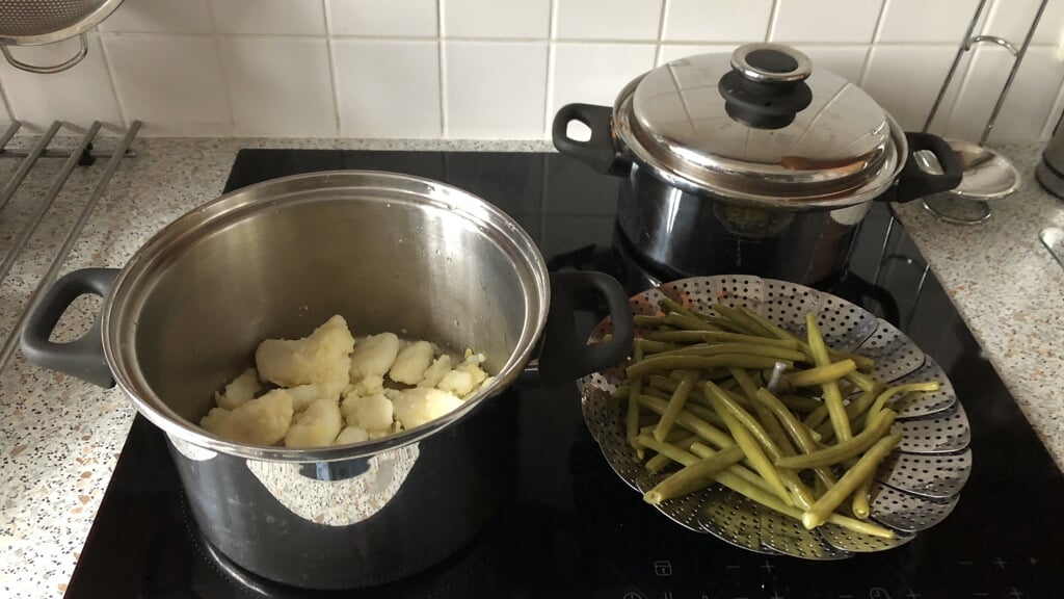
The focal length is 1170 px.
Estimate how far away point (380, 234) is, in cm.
79.0
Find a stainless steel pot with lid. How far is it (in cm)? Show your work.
Pixel: (751, 162)
Endpoints: (557, 146), (959, 172)
Apparent size = √((959 − 557)² + (172 − 146)²) = 403 px
Real size ≈ 28.1 cm
Distance = focal length × real size / apparent size = 1170 × 28.1 / 403 = 81.6 cm
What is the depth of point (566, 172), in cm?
99.7
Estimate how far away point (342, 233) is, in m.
0.79
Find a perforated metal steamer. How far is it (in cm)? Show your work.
Pixel: (897, 477)
Endpoints: (584, 379), (971, 465)
Apparent size = √((971 − 584)² + (465 − 379)²) = 396 px
Real size ≈ 24.4 cm
Distance = focal length × real size / apparent size = 1170 × 24.4 / 396 = 72.1 cm
